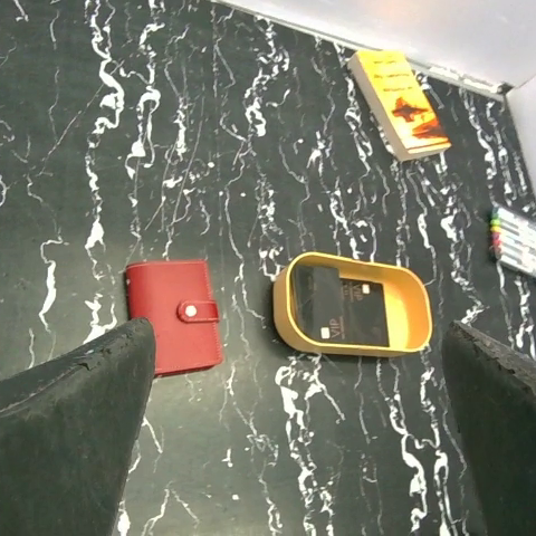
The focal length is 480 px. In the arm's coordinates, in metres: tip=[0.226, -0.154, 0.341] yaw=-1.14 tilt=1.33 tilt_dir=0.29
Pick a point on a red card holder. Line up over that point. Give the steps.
Red card holder: pixel (166, 284)
Spot straight below the gripper: (113, 429)
Error right in the picture ≈ 0.024 m
Error up in the picture ≈ 0.130 m
Picture right, in the arm's axes = (cos(yaw), sin(yaw)) = (cos(-1.14), sin(-1.14)) = (0.418, -0.909)
Picture up, in the arm's axes = (-sin(yaw), cos(yaw)) = (0.909, 0.418)
Move = error right × picture right + error up × picture up = 0.024 × (0.418, -0.909) + 0.130 × (0.909, 0.418) = (0.128, 0.033) m
New position = tip + move = (0.226, -0.154) + (0.128, 0.033) = (0.354, -0.121) m
Distance to move = √(0.128² + 0.033²) = 0.132 m
Already lined up (within 0.02 m)? 0.132 ≥ 0.02, so no
